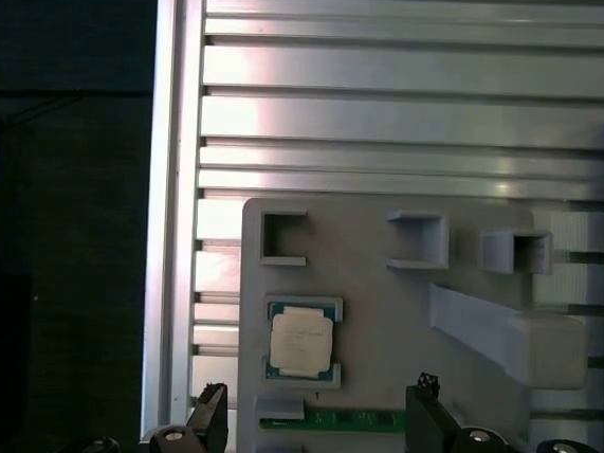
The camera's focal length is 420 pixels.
### Quick one: depth of the spot at pixel [32, 341]? A rough figure will do.
1.13m

### Quick one: depth of the spot at pixel [286, 55]? A rough figure will do.
0.32m

### Quick one: depth of the spot at pixel [65, 111]? A rough figure will do.
1.15m

### Quick one: depth of the spot at pixel [337, 221]? A rough figure will do.
0.31m

### Quick one: depth of the spot at pixel [147, 2]? A rough figure will do.
1.16m

